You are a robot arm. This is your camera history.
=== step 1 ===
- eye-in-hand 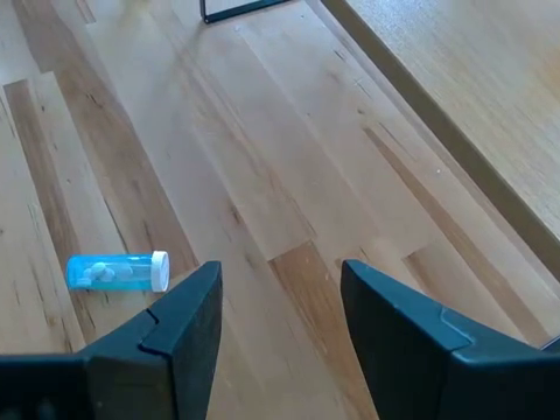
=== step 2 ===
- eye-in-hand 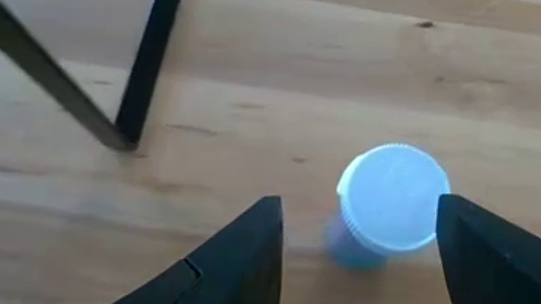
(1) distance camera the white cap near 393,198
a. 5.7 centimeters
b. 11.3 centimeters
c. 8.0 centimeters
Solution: b. 11.3 centimeters
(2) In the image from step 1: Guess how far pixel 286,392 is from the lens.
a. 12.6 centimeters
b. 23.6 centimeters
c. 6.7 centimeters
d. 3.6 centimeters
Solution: b. 23.6 centimeters
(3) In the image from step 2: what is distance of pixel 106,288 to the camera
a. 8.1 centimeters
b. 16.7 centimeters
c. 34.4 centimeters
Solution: b. 16.7 centimeters
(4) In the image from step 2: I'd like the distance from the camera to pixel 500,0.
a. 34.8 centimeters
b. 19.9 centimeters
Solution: b. 19.9 centimeters
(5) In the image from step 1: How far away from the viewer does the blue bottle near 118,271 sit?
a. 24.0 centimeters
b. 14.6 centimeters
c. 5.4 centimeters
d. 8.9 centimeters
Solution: a. 24.0 centimeters
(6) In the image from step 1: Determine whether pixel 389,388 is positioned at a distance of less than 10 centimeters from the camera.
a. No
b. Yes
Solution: b. Yes
